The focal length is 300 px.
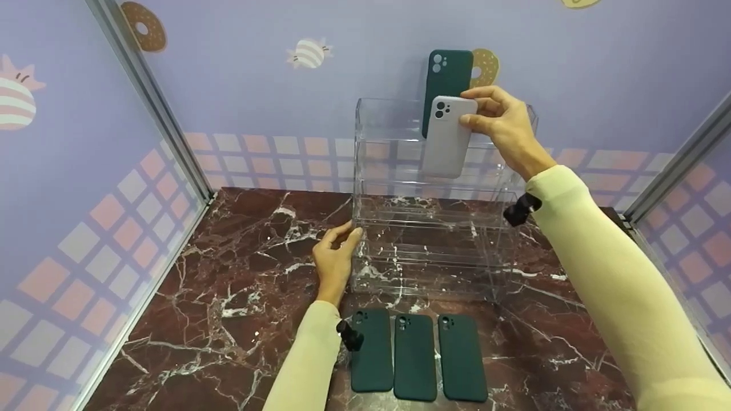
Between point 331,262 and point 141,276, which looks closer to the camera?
point 331,262

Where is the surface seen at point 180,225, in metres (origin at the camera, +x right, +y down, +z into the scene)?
(-0.509, 0.039, 0.811)

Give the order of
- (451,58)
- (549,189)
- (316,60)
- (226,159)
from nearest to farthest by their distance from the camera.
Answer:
1. (549,189)
2. (451,58)
3. (316,60)
4. (226,159)

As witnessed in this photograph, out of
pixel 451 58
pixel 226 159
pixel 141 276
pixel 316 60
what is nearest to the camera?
pixel 451 58

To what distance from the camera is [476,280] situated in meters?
0.667

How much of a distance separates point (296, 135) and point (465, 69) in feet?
1.383

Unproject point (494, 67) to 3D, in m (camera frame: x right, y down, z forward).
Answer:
(0.250, -0.286, 0.595)

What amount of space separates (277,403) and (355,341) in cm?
15.0

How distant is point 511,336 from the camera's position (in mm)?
583

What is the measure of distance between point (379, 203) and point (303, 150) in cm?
24.4

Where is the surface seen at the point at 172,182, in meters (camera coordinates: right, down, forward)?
(-0.503, -0.075, 0.769)

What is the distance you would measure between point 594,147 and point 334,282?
676mm

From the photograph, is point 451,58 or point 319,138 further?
point 319,138

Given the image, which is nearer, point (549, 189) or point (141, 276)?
point (549, 189)

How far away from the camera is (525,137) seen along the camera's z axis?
1.422 ft

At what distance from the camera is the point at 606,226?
35.9 centimetres

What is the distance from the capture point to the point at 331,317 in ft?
1.580

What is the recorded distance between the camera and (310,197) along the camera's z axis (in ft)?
2.787

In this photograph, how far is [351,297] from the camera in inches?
25.12

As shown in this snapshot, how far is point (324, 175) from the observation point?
0.826 metres

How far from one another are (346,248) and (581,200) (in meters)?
0.366

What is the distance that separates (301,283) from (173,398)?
28.7 centimetres

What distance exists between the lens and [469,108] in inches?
19.24
